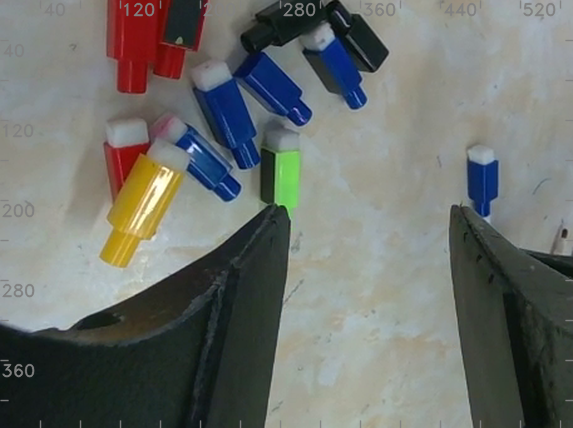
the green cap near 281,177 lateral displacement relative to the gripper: 1.3 inches to the left
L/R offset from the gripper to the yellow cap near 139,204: 2.8 inches to the left
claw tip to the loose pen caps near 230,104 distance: 2.9 inches
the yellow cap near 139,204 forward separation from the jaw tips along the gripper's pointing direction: 0.5 inches
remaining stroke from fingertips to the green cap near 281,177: 1.8 inches
